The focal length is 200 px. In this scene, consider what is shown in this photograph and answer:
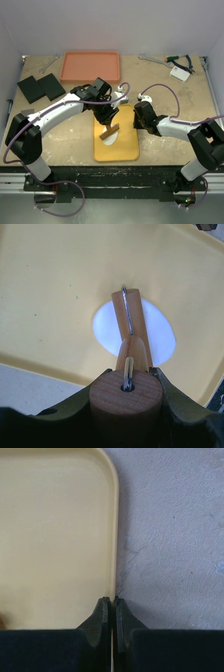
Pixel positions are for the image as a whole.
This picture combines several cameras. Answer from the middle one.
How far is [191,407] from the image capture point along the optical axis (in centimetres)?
7.7

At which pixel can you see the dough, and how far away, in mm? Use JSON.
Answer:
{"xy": [160, 333], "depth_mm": 247}

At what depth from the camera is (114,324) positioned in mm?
240

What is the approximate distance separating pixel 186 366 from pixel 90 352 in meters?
0.131

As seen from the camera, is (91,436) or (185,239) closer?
(91,436)

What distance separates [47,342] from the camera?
252 mm

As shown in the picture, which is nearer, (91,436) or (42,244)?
(91,436)

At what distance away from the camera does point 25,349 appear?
0.253m

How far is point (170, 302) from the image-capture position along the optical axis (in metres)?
0.240

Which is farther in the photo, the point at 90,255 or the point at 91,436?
the point at 90,255

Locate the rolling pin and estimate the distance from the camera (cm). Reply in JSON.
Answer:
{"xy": [138, 317], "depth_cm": 21.4}

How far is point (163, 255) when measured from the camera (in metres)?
0.225

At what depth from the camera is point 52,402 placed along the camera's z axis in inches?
10.85

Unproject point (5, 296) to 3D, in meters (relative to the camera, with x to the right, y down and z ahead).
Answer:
(-0.113, -0.042, 0.235)

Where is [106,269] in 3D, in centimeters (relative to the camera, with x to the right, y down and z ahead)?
(-0.5, -7.4, 22.8)

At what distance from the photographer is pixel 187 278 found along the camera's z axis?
233 mm

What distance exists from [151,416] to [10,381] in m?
0.231

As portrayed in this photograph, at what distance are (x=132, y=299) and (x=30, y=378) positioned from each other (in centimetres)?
16.1

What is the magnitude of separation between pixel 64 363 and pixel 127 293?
0.118 metres
